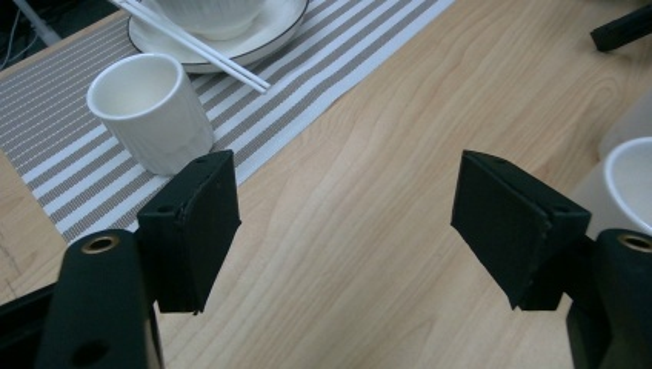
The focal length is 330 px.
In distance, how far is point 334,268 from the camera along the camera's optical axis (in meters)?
0.212

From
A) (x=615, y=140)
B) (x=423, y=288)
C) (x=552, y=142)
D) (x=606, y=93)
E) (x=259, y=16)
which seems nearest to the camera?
(x=423, y=288)

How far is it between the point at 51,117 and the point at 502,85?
0.410 m

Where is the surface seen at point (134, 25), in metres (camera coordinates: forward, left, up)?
(0.329, 0.190, 0.159)

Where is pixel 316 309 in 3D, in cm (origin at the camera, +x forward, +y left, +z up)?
(19.9, 0.6, -7.5)

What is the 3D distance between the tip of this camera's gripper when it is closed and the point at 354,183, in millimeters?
137

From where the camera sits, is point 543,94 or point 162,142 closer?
point 162,142

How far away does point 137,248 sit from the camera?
6.9 cm

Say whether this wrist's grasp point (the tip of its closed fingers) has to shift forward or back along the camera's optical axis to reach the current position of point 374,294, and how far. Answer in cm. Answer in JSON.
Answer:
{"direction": "forward", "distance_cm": 9.4}

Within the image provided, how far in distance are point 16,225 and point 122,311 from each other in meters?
0.280

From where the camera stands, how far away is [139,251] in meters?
0.070

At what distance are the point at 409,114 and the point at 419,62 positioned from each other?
68 mm

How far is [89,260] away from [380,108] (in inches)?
9.83

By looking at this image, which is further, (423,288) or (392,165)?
(392,165)

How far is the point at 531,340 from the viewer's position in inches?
7.15

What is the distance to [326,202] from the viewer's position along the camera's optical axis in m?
0.238

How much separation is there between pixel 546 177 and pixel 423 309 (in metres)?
0.133

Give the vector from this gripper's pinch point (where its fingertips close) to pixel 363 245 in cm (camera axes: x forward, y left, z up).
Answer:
(11.1, -2.0, -4.4)

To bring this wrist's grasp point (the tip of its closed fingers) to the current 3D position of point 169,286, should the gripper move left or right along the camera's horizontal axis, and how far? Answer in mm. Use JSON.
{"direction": "left", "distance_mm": 41}

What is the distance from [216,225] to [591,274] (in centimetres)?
8.7

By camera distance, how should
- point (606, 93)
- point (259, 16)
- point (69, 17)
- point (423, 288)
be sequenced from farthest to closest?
point (69, 17), point (259, 16), point (606, 93), point (423, 288)

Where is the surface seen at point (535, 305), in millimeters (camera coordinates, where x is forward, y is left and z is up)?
(79, -50, -29)

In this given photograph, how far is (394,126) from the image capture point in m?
0.270

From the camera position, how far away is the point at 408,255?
212 mm

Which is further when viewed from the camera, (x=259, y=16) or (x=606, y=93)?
(x=259, y=16)

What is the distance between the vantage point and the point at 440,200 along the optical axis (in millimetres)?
231

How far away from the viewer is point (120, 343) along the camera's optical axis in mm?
48
